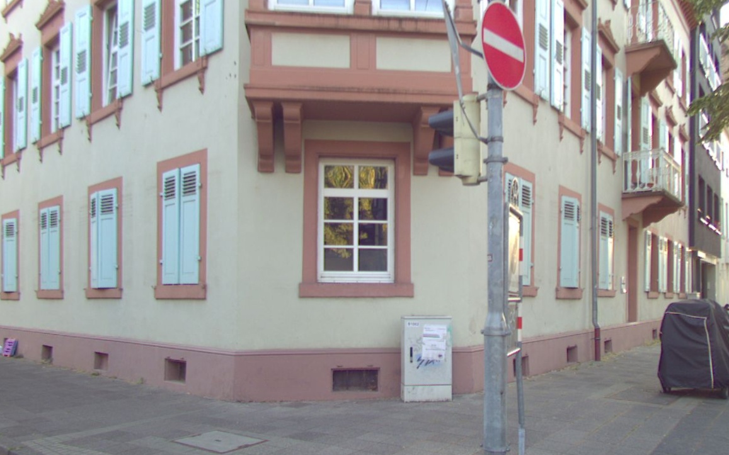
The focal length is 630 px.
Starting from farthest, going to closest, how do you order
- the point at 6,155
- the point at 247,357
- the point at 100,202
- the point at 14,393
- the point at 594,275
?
the point at 6,155, the point at 594,275, the point at 100,202, the point at 14,393, the point at 247,357

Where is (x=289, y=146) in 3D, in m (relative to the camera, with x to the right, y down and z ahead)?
(-0.90, -0.94, 7.78)

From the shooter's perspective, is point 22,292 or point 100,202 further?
point 22,292

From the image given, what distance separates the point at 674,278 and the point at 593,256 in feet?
31.2

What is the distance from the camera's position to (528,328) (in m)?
9.68

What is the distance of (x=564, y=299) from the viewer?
11105mm

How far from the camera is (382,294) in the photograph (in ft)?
26.2

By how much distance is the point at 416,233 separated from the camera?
814 centimetres

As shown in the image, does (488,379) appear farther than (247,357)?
Yes

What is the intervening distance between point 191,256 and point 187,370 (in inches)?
60.1

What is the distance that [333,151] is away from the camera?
26.8 ft

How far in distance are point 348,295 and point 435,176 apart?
74.4 inches

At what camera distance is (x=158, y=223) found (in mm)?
9508

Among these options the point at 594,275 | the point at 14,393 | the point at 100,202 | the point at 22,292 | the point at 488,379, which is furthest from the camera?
the point at 22,292

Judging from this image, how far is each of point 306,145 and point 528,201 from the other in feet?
12.4

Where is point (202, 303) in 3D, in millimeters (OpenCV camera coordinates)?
(-2175, 1001, 8474)

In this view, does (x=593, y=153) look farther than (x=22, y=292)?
No

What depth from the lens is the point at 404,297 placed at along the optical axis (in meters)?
8.07

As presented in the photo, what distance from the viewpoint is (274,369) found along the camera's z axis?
306 inches

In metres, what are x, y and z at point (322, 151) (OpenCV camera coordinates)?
(-0.53, -0.93, 8.13)

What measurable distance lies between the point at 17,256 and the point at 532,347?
37.7 feet

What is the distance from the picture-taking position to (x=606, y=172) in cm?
1365

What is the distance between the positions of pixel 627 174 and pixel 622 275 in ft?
7.90
